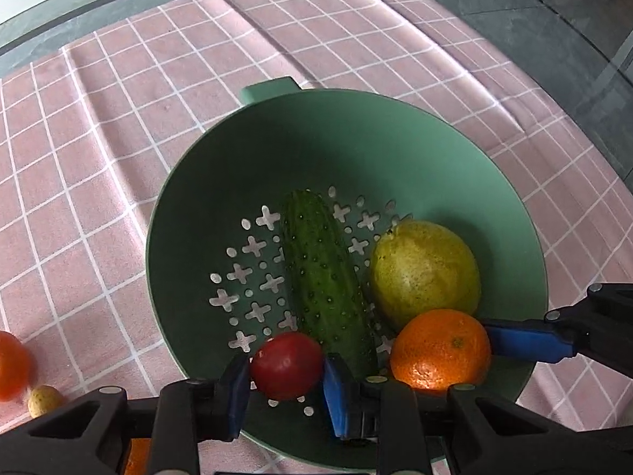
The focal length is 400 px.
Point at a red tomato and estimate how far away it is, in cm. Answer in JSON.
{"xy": [287, 364], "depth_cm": 14.4}
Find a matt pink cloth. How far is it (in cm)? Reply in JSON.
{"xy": [9, 218], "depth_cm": 24.8}
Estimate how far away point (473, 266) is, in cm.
20.3
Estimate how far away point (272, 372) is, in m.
0.143
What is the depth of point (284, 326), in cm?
23.7
